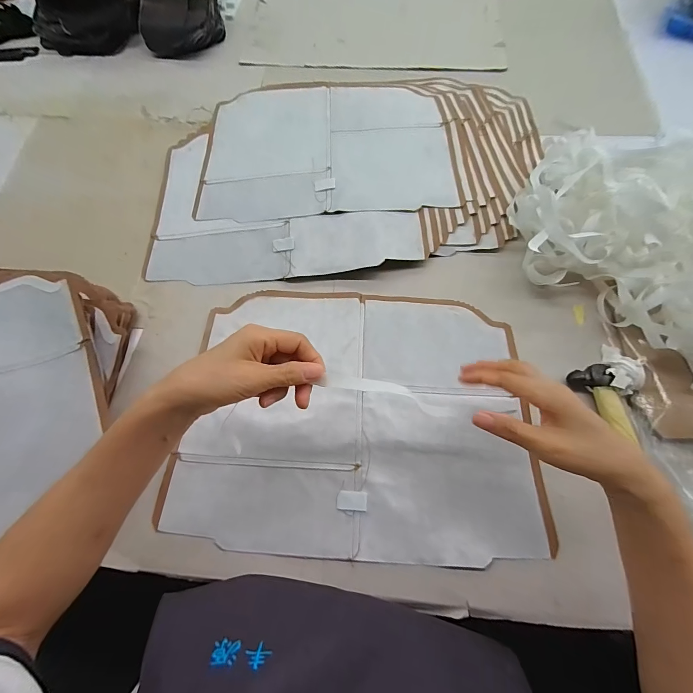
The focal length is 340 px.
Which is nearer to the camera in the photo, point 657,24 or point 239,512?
point 239,512

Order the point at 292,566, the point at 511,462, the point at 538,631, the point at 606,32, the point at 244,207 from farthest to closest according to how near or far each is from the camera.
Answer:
the point at 606,32
the point at 538,631
the point at 244,207
the point at 511,462
the point at 292,566

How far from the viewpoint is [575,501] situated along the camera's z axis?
372 mm

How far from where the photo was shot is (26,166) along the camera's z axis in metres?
0.594

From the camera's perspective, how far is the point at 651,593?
27.1 centimetres

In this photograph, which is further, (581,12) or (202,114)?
(581,12)

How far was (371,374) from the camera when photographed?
0.437m

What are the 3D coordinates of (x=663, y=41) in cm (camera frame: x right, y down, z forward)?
(66.8, -64.2, 71.9)

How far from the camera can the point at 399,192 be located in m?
0.523

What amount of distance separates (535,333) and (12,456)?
63.8 cm

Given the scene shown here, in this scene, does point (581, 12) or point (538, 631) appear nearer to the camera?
point (538, 631)

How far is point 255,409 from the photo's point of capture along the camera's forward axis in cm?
42.0

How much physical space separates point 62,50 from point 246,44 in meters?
0.413

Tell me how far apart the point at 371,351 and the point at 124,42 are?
93.6cm

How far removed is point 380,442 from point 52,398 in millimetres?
378

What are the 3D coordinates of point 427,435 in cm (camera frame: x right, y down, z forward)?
(9.7, 10.7, 40.9)

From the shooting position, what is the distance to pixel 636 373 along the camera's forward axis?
40.3 centimetres

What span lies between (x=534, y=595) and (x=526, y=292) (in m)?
0.366

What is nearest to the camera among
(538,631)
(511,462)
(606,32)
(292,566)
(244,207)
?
(292,566)

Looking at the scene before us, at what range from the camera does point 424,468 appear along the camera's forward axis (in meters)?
0.397

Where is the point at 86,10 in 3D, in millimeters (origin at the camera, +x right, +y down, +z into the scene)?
(-556, -720, 711)

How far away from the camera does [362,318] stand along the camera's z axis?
468 millimetres

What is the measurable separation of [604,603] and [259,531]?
35.5 cm
